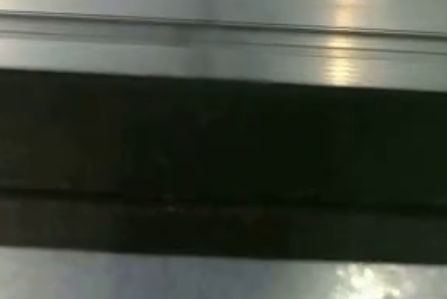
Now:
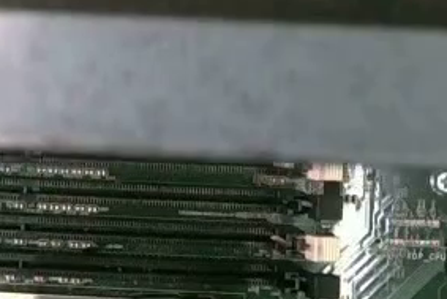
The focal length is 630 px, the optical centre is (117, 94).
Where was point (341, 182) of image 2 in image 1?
hidden
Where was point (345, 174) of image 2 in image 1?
hidden
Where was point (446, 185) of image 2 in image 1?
out of view
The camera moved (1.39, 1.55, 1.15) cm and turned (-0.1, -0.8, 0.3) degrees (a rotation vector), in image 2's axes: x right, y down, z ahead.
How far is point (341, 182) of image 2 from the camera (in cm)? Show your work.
Match in image 1: hidden, so can't triangulate
Depth ≈ 17.1 cm
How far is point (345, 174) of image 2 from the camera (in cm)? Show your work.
Match in image 1: hidden, so can't triangulate
Depth ≈ 16.6 cm
